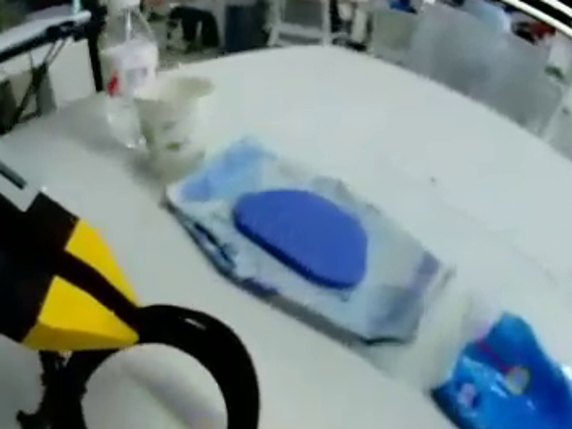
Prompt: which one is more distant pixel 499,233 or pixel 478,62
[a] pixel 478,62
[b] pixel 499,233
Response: [a] pixel 478,62

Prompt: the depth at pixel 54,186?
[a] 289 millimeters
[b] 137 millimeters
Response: [a] 289 millimeters

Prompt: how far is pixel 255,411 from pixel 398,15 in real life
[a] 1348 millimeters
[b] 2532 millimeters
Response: [b] 2532 millimeters

